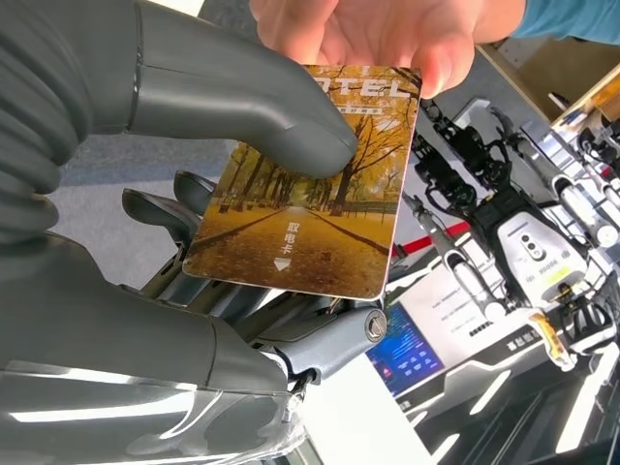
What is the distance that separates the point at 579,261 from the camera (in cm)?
164.7

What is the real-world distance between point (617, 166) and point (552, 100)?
1.768 meters

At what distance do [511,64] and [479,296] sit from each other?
1593mm

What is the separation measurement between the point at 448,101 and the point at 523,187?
4.150ft

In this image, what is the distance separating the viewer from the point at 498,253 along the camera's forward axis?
5.984ft

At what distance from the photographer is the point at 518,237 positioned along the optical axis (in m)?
1.757

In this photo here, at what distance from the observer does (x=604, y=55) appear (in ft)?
6.911

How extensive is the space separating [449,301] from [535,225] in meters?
5.179

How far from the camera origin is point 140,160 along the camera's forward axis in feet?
5.975

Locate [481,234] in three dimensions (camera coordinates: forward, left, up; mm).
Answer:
(1887, -804, -11)

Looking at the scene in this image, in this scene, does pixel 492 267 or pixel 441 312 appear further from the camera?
pixel 441 312

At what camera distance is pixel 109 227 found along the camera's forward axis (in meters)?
2.090

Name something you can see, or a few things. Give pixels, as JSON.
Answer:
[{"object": "autumn avenue", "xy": [309, 198]}]

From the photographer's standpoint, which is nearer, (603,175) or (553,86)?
(553,86)

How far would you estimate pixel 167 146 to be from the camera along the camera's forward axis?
6.001 ft

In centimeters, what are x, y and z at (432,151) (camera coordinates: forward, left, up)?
(212.7, -63.9, 42.0)

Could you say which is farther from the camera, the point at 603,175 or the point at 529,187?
the point at 603,175

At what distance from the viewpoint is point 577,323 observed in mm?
1702
